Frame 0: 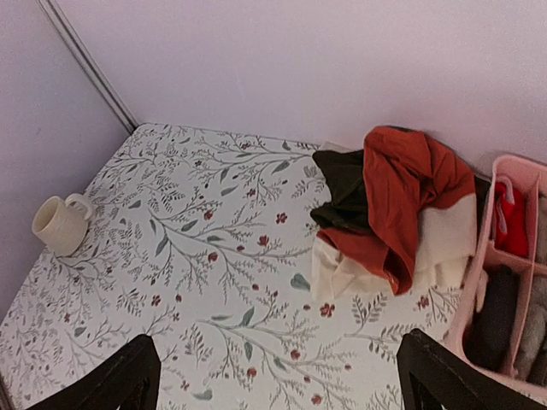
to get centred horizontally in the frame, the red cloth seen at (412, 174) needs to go left.
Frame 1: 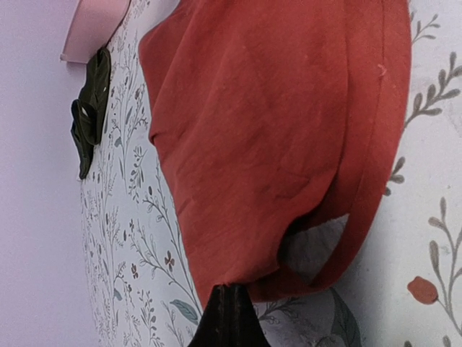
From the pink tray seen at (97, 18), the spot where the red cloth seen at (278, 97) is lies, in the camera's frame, 22.9 cm to the right, 21.2 cm down and 20.9 cm back.
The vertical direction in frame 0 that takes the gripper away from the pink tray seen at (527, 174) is down.
